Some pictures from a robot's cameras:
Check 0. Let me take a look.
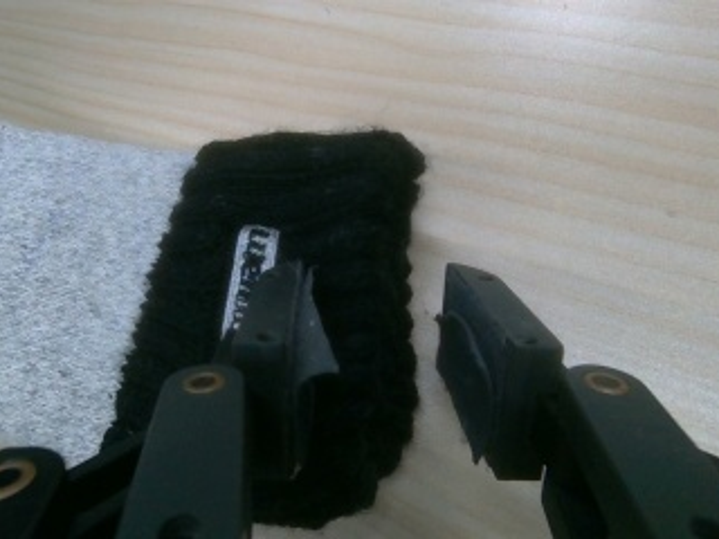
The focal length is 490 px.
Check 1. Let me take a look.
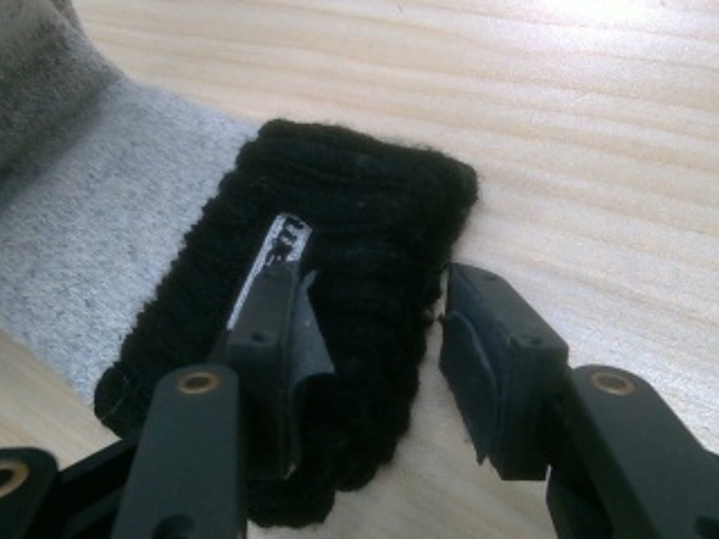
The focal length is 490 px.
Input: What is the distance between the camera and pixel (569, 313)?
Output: 0.125 m.
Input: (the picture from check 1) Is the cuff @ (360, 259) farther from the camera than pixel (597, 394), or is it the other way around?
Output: The cuff @ (360, 259).
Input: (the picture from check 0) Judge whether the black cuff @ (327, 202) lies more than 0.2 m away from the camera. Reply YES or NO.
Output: NO.
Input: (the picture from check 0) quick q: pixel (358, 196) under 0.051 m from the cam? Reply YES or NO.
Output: NO.
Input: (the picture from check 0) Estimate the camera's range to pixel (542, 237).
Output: 0.134 m.
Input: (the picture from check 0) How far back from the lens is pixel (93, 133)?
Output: 0.176 m.
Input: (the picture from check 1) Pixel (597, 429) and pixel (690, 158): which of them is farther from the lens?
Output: Pixel (690, 158).
